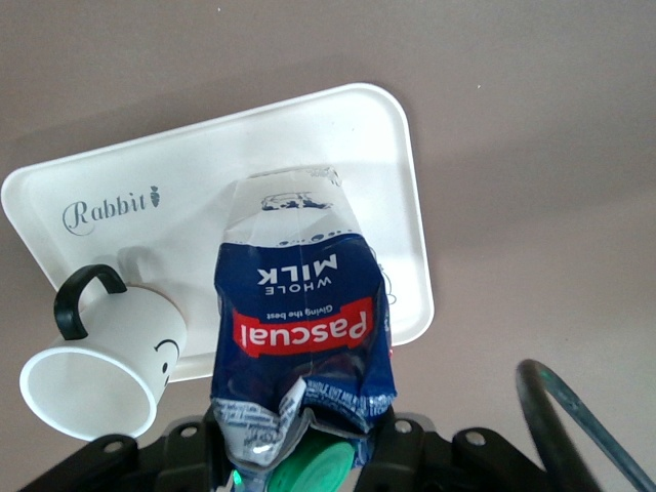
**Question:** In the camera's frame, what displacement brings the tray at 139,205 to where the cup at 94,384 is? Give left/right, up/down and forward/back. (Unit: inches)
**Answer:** left 1.6, down 5.5 and forward 0.3

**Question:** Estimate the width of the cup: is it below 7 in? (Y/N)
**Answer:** Y

